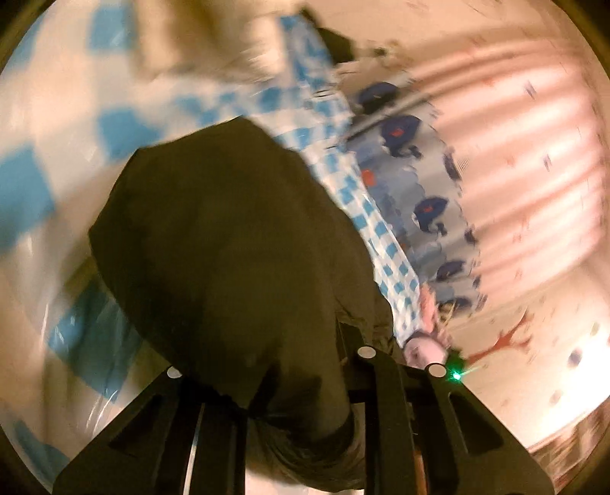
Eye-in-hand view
Q1. Tell me how far into the scene pixel (374, 253) sits, measured from the camera. Tell me briefly.
A1. Maybe 77.1 centimetres.

Q2. So how far away from us is pixel (436, 261) in this picture? Tell me briefly.
A2. The camera is 116.8 centimetres from pixel (436, 261).

Q3. Pixel (413, 240) and pixel (183, 69): which is further from the camera? Tell me briefly.
A3. It's pixel (413, 240).

Q4. How far back from the lens is pixel (451, 313)? Tell me briefly.
A4. Roughly 134.8 centimetres.

Q5. Pick the farther one: pixel (426, 230) or pixel (382, 57). Tell me briefly.
A5. Pixel (426, 230) lies farther out.

